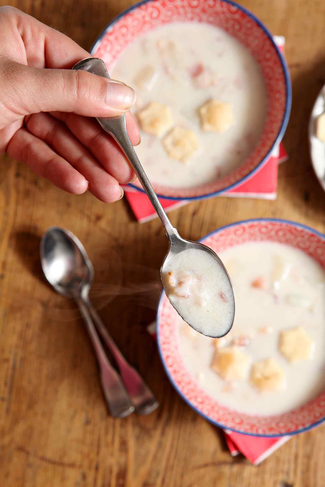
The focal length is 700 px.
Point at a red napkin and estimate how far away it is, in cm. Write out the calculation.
Position in the image: (244, 190)
Edge pixels: (137, 218), (285, 152)
Apparent span = sqrt((285 - 137)^2 + (218 - 152)^2) = 162 px
Actual span: about 11.8 cm
Depth = focal length * actual span / apparent span = 700 * 11.8 / 162 = 51.0 cm
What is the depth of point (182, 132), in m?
0.517
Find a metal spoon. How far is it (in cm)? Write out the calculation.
Position in the image: (137, 166)
Edge pixels: (84, 59), (226, 332)
Apparent span = sqrt((226 - 84)^2 + (332 - 59)^2) = 308 px
Actual span: about 19.2 cm
Depth = focal length * actual span / apparent span = 700 * 19.2 / 308 = 43.6 cm
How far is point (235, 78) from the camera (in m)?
0.525
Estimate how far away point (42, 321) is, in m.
0.529
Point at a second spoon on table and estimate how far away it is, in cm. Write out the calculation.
Position in the image: (77, 287)
Edge pixels: (49, 228), (140, 414)
Apparent span = sqrt((140 - 49)^2 + (414 - 228)^2) = 207 px
Actual span: about 15.4 cm
Depth = focal length * actual span / apparent span = 700 * 15.4 / 207 = 52.1 cm
